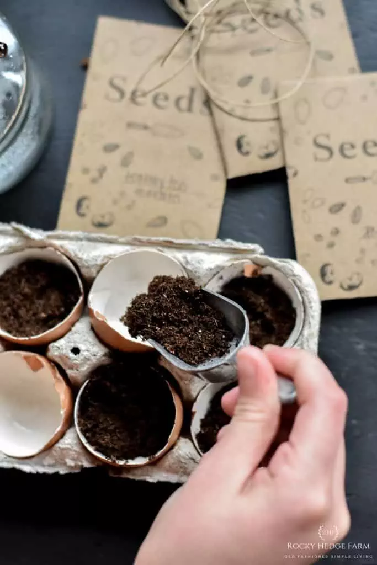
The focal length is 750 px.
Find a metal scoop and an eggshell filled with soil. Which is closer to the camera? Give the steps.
Metal scoop: at (227, 360), depth ≈ 27.5 cm
Eggshell filled with soil: at (128, 412), depth ≈ 31.2 cm
Comparison: 27.5 < 31.2
Closer to the camera: metal scoop
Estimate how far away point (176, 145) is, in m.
0.360
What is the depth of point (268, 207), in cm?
35.6
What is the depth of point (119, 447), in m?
0.304
